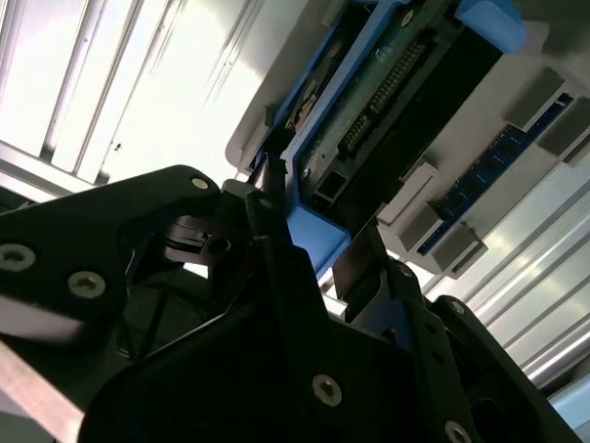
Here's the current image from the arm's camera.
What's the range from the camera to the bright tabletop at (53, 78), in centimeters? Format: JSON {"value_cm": 24.4}
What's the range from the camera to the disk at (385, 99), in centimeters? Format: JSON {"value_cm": 10.8}
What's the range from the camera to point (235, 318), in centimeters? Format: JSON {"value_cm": 7.8}
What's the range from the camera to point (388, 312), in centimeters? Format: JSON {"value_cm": 10.3}
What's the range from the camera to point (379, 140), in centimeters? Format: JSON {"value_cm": 11.3}
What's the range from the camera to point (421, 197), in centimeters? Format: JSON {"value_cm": 28.3}
